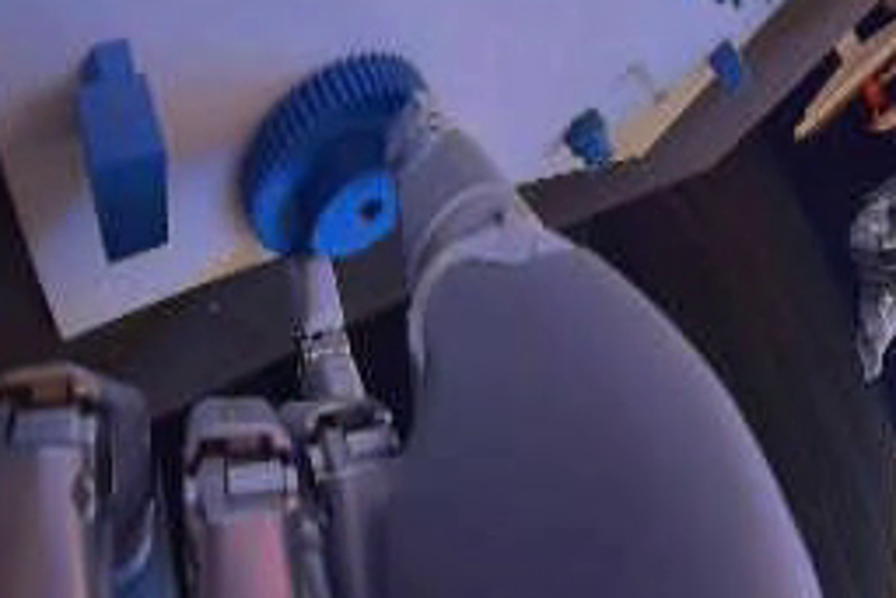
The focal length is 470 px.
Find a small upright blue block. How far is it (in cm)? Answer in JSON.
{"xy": [127, 148], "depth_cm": 6.3}
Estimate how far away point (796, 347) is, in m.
1.453
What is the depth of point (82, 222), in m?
0.091
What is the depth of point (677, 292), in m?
1.233
